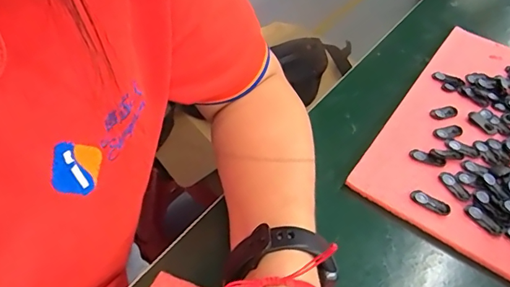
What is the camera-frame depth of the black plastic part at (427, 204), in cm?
35.5
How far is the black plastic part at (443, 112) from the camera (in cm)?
44.9
